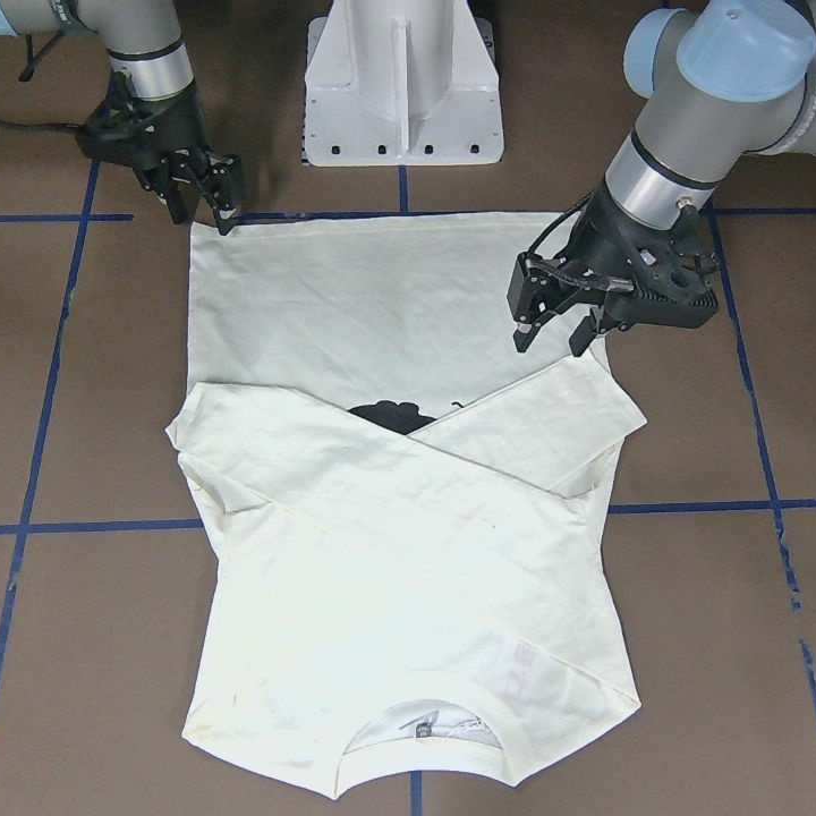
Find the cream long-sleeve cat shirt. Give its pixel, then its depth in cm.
(400, 541), 81.6 cm
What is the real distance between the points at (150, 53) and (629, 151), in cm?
49.2
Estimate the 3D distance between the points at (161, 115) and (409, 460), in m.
0.43
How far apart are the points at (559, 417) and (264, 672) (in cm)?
40.9
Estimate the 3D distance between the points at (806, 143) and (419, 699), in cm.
58.2
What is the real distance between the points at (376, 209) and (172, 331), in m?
0.30
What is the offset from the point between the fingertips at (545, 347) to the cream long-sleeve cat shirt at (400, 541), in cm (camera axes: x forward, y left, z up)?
7.9, 14.3, -19.5
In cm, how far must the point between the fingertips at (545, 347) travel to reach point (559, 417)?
16.6
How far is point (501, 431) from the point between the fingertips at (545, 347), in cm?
16.6
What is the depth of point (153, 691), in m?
0.75
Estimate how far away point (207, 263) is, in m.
0.95
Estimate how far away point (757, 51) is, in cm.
47.2
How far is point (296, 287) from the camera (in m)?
0.95
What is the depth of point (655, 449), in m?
0.88
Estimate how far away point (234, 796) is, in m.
0.72
